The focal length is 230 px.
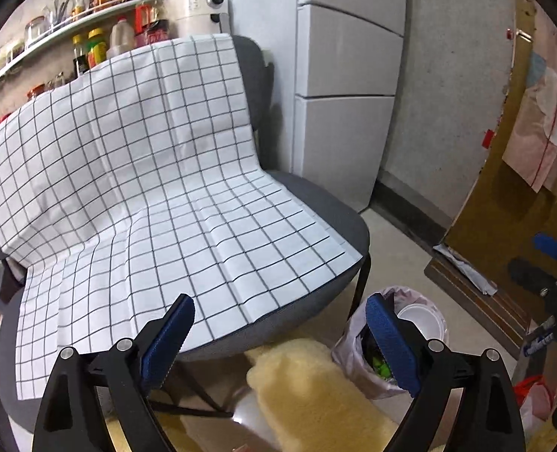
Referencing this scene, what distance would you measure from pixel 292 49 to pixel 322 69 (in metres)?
0.097

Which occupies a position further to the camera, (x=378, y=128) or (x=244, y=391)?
(x=378, y=128)

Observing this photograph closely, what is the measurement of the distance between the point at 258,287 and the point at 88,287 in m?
0.302

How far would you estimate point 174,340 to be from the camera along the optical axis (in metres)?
0.082

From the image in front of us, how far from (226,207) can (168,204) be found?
139 millimetres

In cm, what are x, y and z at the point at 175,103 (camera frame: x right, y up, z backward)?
(-21.0, 25.4, -39.4)

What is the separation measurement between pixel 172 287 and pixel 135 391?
280 mm

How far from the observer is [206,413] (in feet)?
1.254

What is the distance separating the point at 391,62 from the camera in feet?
1.998

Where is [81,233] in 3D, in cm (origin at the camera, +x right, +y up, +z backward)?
(-43.2, -1.1, -37.2)

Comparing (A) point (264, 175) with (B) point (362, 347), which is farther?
(A) point (264, 175)

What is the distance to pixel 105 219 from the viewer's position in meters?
0.408

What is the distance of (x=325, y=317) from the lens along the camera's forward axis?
747 mm

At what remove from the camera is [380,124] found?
0.785 meters

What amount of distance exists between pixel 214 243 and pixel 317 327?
527 mm

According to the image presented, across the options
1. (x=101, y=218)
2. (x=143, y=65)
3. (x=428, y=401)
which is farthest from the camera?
(x=101, y=218)

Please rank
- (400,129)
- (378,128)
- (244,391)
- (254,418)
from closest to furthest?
(254,418) → (244,391) → (378,128) → (400,129)

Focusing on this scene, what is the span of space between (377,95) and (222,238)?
736mm

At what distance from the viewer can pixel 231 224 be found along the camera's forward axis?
1.313 ft

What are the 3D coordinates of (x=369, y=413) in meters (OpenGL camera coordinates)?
(0.122, -0.249, -0.214)

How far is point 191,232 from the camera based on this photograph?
390 millimetres

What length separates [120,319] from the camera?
0.814 ft
